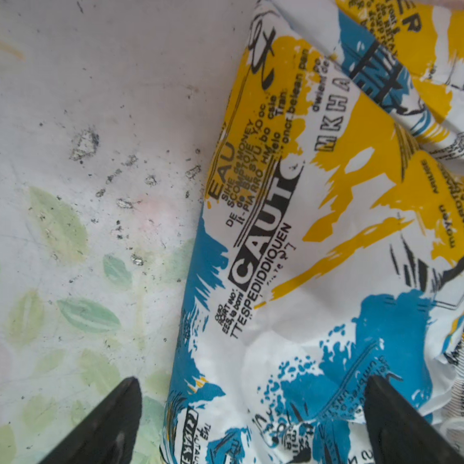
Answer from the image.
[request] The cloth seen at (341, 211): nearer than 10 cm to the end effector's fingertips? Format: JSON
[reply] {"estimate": true}
